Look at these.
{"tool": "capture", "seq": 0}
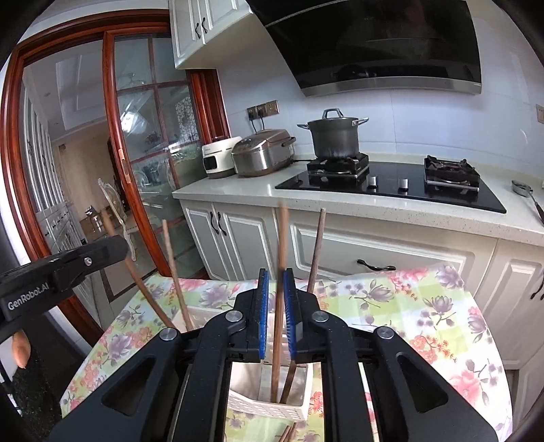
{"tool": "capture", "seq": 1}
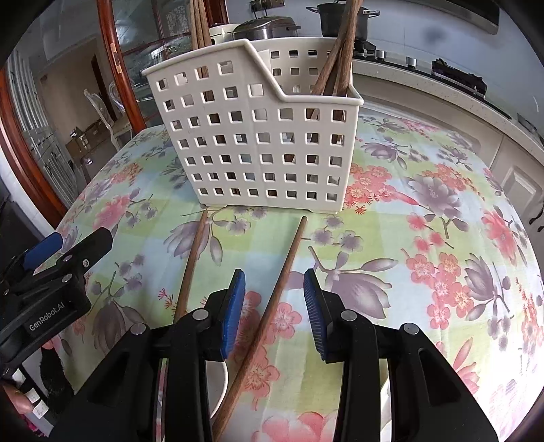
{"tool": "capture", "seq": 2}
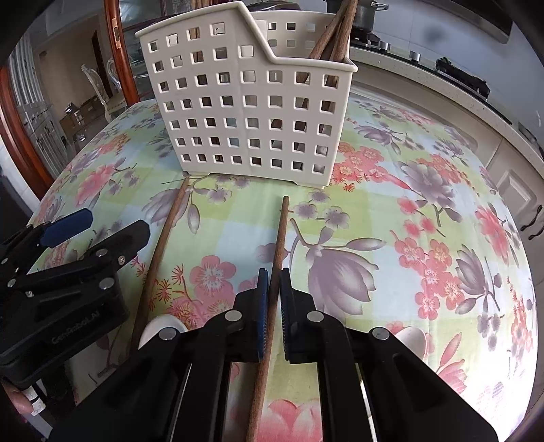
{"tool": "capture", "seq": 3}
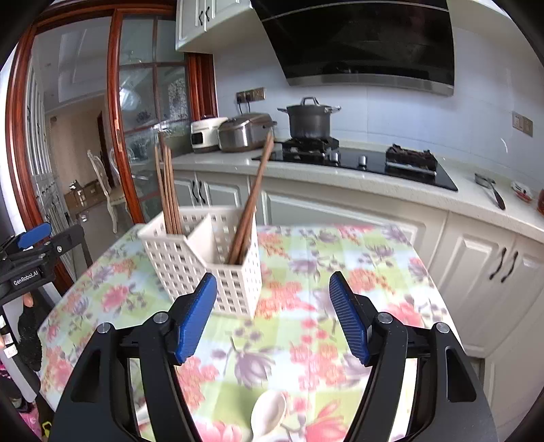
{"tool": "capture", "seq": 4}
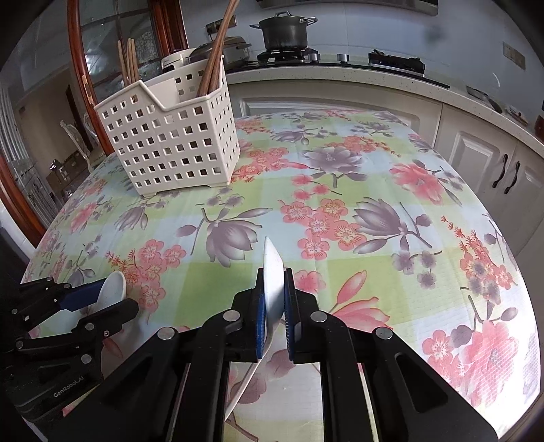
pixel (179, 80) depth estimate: 202 mm
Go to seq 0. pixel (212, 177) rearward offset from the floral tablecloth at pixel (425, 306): 956 mm
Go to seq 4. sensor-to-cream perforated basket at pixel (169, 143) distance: 193 mm
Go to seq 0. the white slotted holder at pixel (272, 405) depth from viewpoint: 132 mm
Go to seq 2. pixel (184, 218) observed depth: 163 mm
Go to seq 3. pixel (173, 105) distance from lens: 1298 mm
